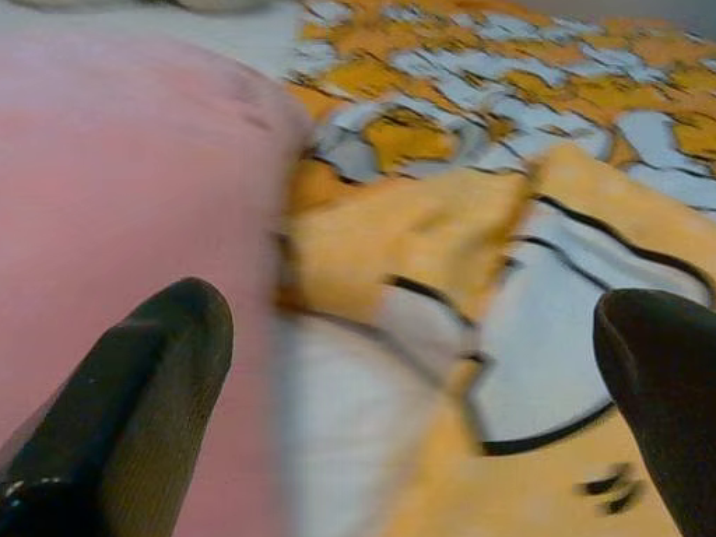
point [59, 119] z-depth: 24.9 centimeters.
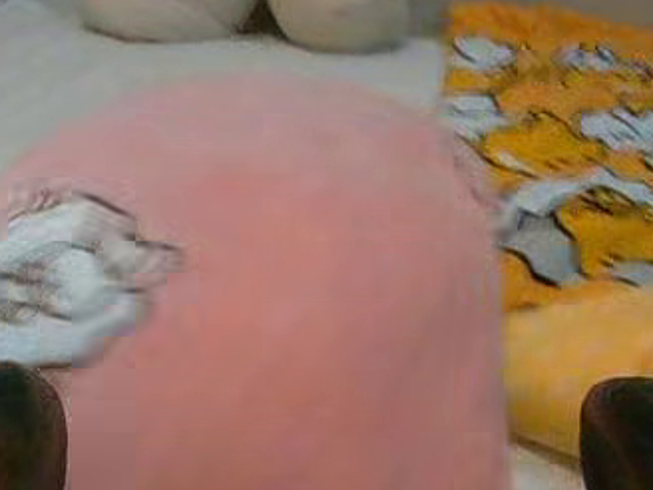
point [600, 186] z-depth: 64.5 centimeters.
